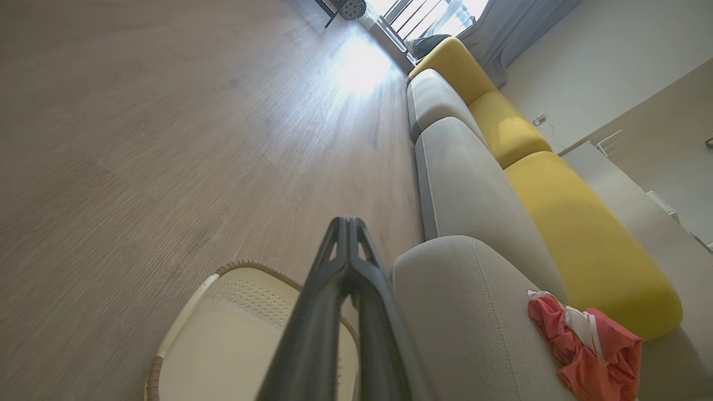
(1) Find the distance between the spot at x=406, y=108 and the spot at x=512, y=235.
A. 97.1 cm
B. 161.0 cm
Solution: B
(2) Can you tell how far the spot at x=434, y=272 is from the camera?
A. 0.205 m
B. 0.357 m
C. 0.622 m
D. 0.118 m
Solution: C
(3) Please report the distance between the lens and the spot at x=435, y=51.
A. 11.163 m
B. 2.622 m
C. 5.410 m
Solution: B
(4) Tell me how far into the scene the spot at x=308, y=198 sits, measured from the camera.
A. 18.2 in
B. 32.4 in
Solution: B
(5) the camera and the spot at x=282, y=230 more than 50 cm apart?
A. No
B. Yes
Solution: B
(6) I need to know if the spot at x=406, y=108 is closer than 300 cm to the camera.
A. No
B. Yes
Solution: B
